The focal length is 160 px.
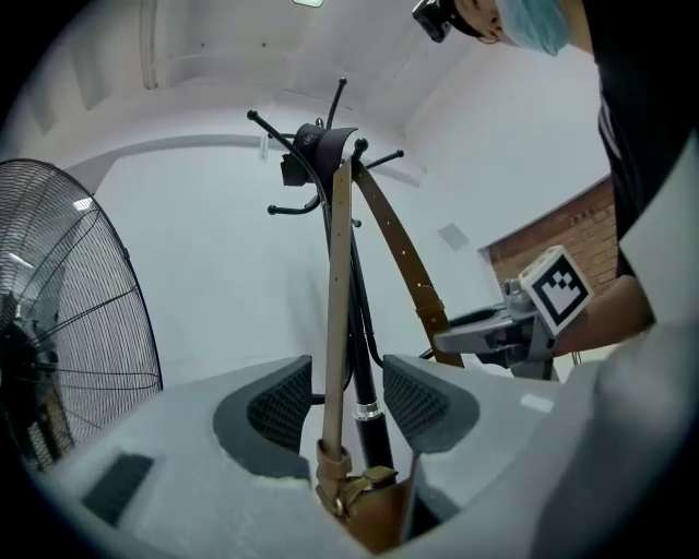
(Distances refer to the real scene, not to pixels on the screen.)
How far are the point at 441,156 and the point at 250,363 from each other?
2.075 metres

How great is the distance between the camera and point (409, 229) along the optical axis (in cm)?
104.2

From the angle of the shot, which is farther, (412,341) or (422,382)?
(412,341)

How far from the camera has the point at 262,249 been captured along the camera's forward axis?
0.595 metres

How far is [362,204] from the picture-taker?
3.034 ft

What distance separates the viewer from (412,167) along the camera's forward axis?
1340mm

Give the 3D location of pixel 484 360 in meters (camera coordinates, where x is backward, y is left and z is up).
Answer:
(-0.182, -0.190, -0.118)

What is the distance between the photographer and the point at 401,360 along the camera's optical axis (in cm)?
8.3

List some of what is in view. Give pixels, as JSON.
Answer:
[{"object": "strap", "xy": [340, 274]}]

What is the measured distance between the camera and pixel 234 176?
0.637 m

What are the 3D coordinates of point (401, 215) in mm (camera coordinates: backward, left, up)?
(-1063, -349, 427)

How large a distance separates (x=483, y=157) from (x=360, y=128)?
112.8 centimetres

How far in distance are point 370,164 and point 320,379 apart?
67.6 centimetres

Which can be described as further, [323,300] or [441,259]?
[441,259]

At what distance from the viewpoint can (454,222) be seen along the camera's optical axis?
47.60 inches

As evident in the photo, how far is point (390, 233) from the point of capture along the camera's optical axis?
0.226m

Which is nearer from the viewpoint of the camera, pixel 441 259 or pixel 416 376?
pixel 416 376

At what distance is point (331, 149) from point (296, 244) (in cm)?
45.1
